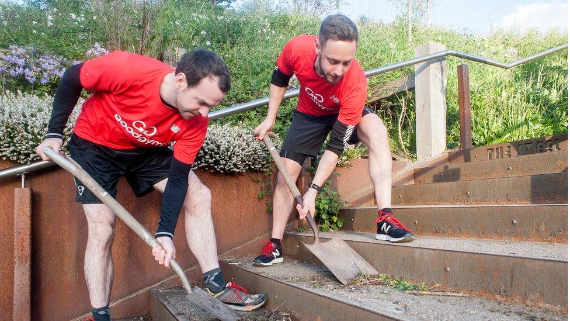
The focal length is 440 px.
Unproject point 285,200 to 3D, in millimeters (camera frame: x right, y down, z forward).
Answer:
(2, 279, 3121)

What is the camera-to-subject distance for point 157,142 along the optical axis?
8.08 feet

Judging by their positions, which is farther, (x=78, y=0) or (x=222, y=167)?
(x=78, y=0)

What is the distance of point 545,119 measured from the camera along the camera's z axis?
512cm

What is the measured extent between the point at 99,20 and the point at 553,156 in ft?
14.7

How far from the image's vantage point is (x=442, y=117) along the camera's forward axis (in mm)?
4570

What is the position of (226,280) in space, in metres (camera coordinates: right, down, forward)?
(-0.42, 0.85, 3.15)

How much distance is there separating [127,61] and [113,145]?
48 centimetres

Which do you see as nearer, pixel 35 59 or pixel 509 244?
pixel 509 244

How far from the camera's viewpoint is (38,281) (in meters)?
2.79

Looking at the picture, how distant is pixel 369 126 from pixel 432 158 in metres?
1.75

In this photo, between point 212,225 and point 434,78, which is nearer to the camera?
point 212,225

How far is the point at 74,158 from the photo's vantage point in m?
2.43

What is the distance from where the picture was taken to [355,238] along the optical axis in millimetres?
2898

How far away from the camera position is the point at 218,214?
346cm

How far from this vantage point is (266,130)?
2973 mm

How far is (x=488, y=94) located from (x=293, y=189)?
3517mm

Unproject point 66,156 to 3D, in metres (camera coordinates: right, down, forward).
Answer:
(-1.12, -0.02, 2.28)

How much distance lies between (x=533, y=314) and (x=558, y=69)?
5.29 m

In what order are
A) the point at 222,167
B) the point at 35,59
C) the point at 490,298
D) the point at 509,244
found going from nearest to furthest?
the point at 490,298, the point at 509,244, the point at 222,167, the point at 35,59

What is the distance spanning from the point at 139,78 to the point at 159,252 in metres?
0.89

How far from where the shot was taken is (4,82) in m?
3.79

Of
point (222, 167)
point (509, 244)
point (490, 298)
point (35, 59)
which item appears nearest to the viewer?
point (490, 298)
